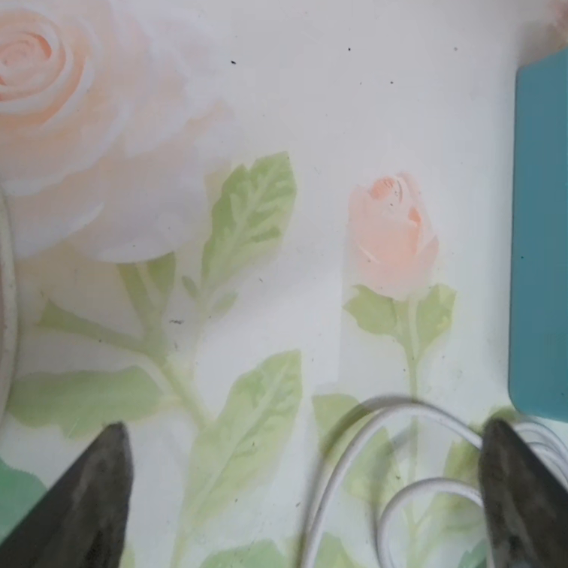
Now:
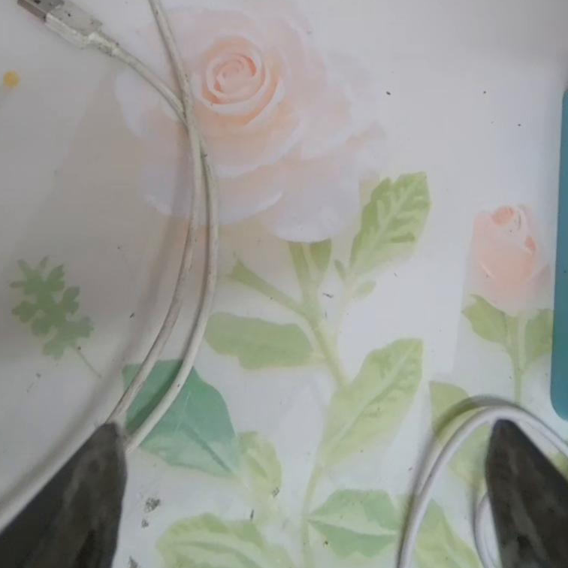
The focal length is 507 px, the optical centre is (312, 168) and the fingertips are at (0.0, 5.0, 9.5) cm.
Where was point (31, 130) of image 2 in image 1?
out of view
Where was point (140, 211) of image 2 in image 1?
out of view
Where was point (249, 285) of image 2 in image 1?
[67, 331]
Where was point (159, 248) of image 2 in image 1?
out of view
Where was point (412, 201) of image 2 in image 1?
[273, 189]
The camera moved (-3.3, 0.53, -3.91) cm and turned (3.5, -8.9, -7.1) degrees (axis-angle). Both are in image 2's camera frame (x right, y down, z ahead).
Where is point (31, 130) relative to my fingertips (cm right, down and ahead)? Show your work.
Match in image 1: out of view, so can't triangulate
Depth ~ 20.0 cm
Right of the camera = (x - centre x) * depth / focal length = (31 - 312) * 20.0 / 507 = -11.1 cm
Down from the camera = (y - centre y) * depth / focal length = (130 - 168) * 20.0 / 507 = -1.5 cm
From the fingertips = (right, down, depth) - fingertips = (-11.1, -1.5, 20.0) - (0.0, 5.0, 9.5) = (-11.1, -6.5, 10.5) cm
If I closed now, would that point be between the fingertips? no
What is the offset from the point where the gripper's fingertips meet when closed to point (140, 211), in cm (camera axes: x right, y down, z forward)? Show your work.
Match in image 1: out of view, so can't triangulate
Depth ~ 20.5 cm
Right of the camera = (x - centre x) * depth / focal length = (140 - 312) * 20.5 / 507 = -7.0 cm
Down from the camera = (y - centre y) * depth / focal length = (211 - 168) * 20.5 / 507 = 1.7 cm
From the fingertips = (right, down, depth) - fingertips = (-7.0, 1.7, 20.5) - (0.0, 5.0, 9.5) = (-7.0, -3.3, 11.0) cm
If I closed now, would that point be between the fingertips? no
